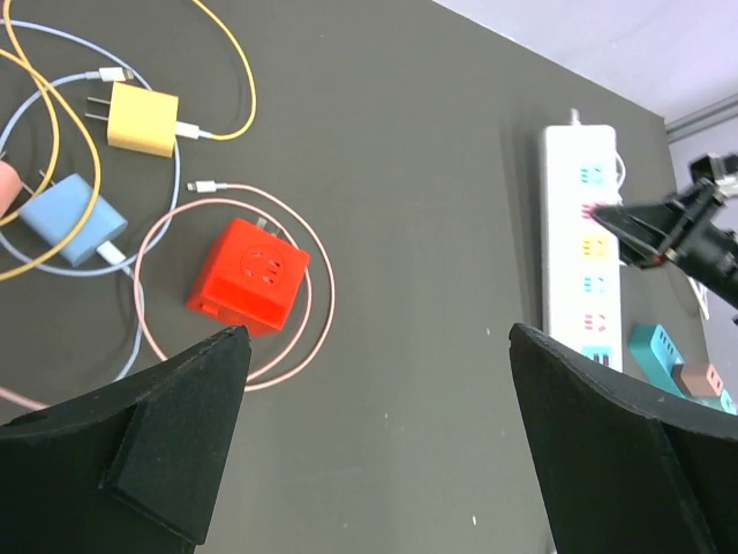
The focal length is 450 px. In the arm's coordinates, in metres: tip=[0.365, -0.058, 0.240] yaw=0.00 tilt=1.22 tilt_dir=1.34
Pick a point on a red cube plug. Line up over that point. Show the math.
Red cube plug: pixel (247, 285)
Where the gripper would land: (219, 375)
Offset right in the image ≈ 0.000 m
Offset up in the image ≈ 0.055 m
Image right, in the arm's axes = (cos(yaw), sin(yaw)) = (cos(0.00), sin(0.00)) = (1.000, 0.000)
Image up, in the arm's axes = (-sin(yaw), cos(yaw)) = (0.000, 1.000)
Move = offset right × image right + offset up × image up = 0.000 × (1.000, 0.000) + 0.055 × (0.000, 1.000) = (0.000, 0.055) m
Target = tip + move = (0.365, -0.058) + (0.000, 0.055) = (0.365, -0.003) m
Length of the move = √(0.000² + 0.055²) = 0.055 m
Lined up before the move (within 0.02 m)? 0.055 ≥ 0.02, so no
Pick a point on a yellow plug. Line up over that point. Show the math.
Yellow plug: pixel (144, 126)
Where the gripper would land: (219, 375)
Offset right in the image ≈ -0.075 m
Offset up in the image ≈ 0.165 m
Image right, in the arm's axes = (cos(yaw), sin(yaw)) = (cos(0.00), sin(0.00)) = (1.000, 0.000)
Image up, in the arm's axes = (-sin(yaw), cos(yaw)) = (0.000, 1.000)
Move = offset right × image right + offset up × image up = -0.075 × (1.000, 0.000) + 0.165 × (0.000, 1.000) = (-0.075, 0.165) m
Target = tip + move = (0.365, -0.058) + (-0.075, 0.165) = (0.290, 0.107) m
Length of the move = √((-0.075)² + 0.165²) = 0.181 m
Lined up before the move (within 0.02 m)? 0.181 ≥ 0.02, so no
